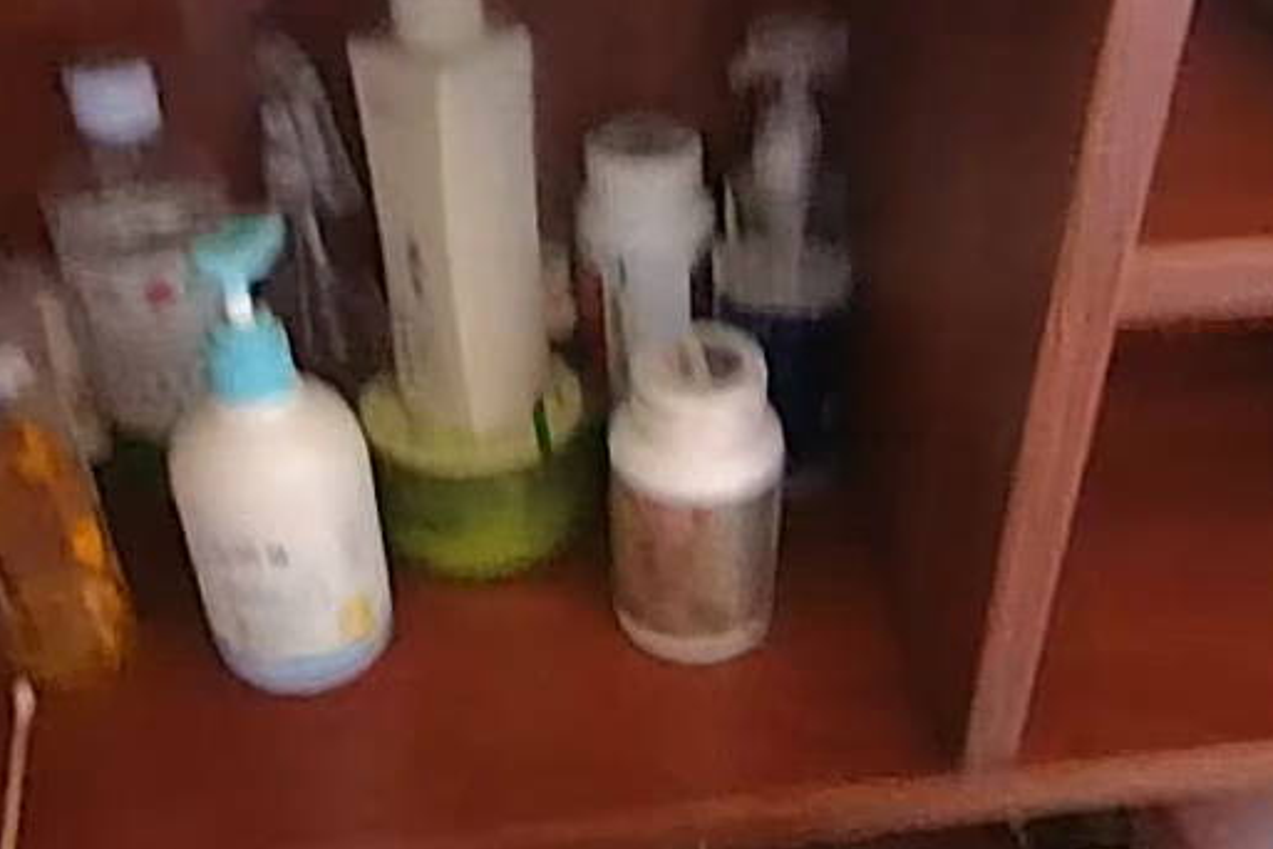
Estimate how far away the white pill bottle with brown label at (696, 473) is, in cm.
52.0
